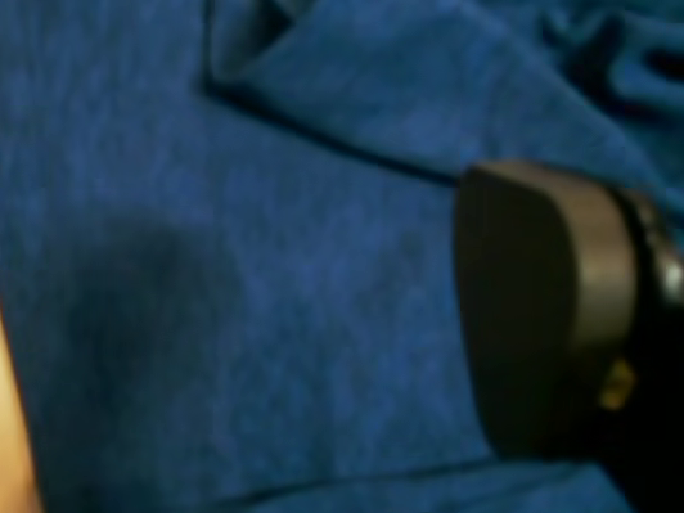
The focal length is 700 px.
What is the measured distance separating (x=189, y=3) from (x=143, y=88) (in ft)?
0.081

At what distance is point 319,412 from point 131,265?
2.23 inches

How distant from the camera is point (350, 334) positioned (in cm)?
17.3

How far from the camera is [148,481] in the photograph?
0.157 metres

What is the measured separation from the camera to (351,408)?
0.562 feet

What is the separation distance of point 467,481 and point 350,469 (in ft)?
0.092

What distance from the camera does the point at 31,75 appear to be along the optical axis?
0.157m

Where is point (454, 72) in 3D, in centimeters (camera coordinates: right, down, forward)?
(2.7, -4.5, 17.9)

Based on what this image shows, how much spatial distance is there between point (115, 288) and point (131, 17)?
67mm

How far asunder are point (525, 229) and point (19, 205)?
0.395ft

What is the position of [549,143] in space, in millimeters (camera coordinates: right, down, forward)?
(50, -28, 185)

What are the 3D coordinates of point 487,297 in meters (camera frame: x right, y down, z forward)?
(0.017, 0.005, 0.091)

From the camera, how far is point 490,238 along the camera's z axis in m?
0.090

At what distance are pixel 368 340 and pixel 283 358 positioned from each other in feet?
0.070

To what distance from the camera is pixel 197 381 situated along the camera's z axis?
0.161 metres

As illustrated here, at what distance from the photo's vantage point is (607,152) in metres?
0.188

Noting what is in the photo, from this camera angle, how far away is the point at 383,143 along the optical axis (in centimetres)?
17.7

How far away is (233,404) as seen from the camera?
0.163 meters
